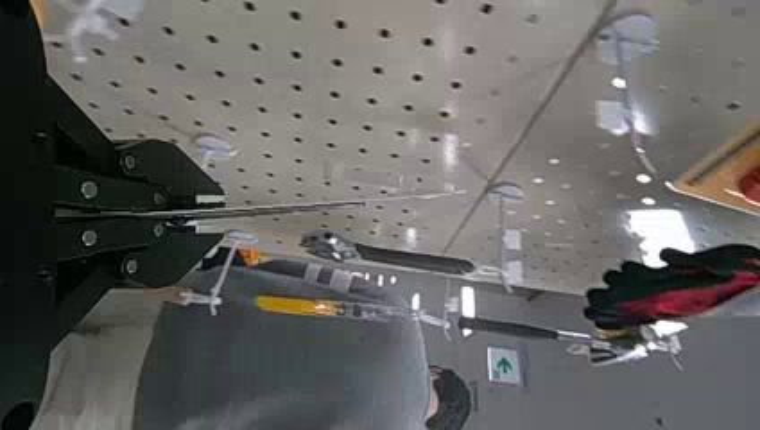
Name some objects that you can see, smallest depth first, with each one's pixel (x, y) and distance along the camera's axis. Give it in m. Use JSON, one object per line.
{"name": "white pegboard hook", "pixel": [628, 36], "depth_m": 0.239}
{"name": "black and red glove", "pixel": [635, 294], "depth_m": 0.348}
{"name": "white pegboard hook", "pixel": [210, 147], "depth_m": 0.357}
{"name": "white pegboard hook", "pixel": [502, 194], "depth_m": 0.388}
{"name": "white pegboard hook", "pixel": [237, 237], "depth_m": 0.508}
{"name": "green exit sign", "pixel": [504, 362], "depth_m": 2.667}

